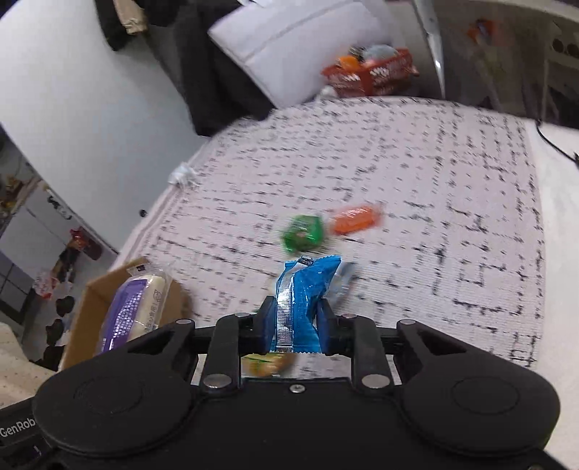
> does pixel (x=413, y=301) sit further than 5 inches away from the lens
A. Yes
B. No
A
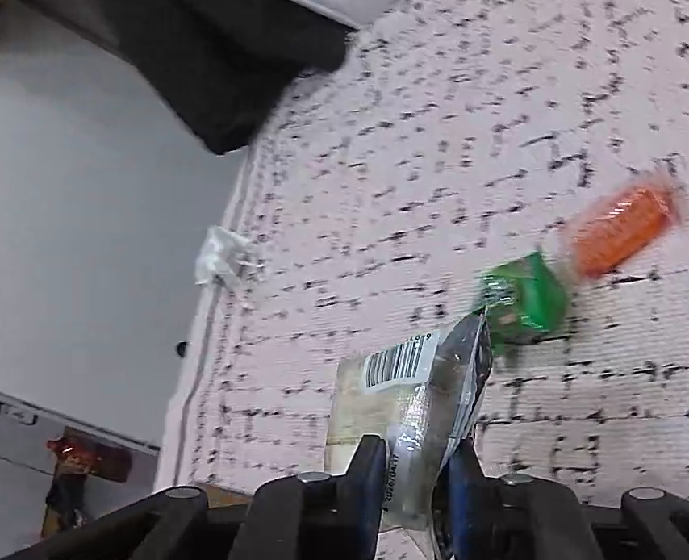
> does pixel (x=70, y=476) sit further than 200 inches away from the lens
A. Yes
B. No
B
